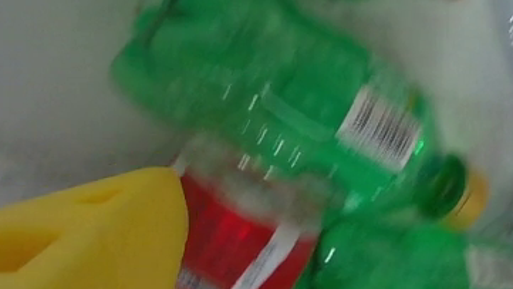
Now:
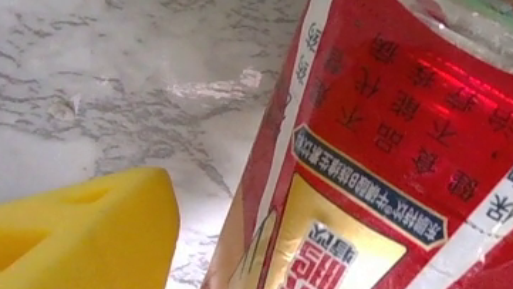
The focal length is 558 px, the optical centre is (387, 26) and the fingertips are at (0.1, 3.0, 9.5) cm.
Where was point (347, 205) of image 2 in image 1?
[176, 285]
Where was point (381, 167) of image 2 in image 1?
[192, 265]
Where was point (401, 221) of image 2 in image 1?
out of view
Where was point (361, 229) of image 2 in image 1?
out of view
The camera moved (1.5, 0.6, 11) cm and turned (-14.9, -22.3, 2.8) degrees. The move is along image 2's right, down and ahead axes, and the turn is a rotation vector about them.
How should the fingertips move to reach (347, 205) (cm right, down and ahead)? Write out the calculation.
Match in image 1: (176, 285)
Lens distortion: too large to triangulate
Estimated depth ≈ 8.4 cm
Right of the camera = (x − centre x) × depth ÷ focal length = (347 − 387) × 8.4 ÷ 558 = -0.6 cm
Down from the camera = (y − centre y) × depth ÷ focal length = (205 − 26) × 8.4 ÷ 558 = 2.7 cm
From the fingertips = (right, down, depth) − fingertips = (-0.6, 2.7, 8.4) − (0.1, 3.0, 9.5) = (-0.7, -0.3, -1.1) cm
If I closed now, would that point be between the fingertips? yes
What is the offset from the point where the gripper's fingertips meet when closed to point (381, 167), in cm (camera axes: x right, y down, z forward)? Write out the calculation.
Match in image 1: (192, 265)
Lens distortion: too large to triangulate
Estimated depth ≈ 8.2 cm
Right of the camera = (x − centre x) × depth ÷ focal length = (381 − 387) × 8.2 ÷ 558 = -0.1 cm
Down from the camera = (y − centre y) × depth ÷ focal length = (167 − 26) × 8.2 ÷ 558 = 2.1 cm
From the fingertips = (right, down, depth) − fingertips = (-0.1, 2.1, 8.2) − (0.1, 3.0, 9.5) = (-0.2, -0.9, -1.3) cm
If I closed now, would that point be between the fingertips? maybe
